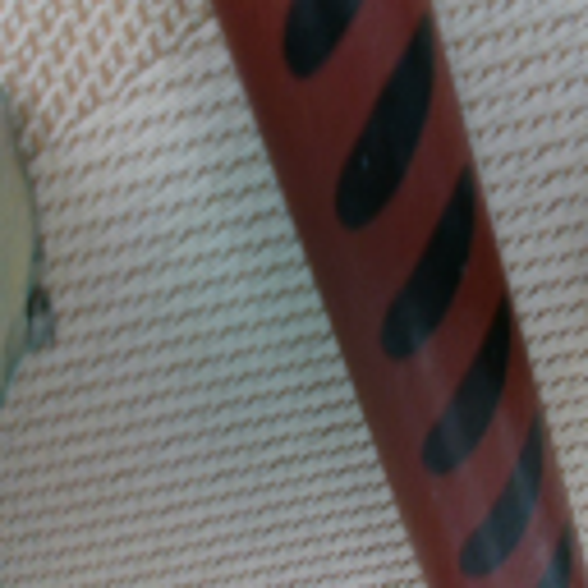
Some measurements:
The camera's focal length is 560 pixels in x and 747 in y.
camera-to-pixel (521, 213) distance:
7 centimetres
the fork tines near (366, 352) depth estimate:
No fork tines visible
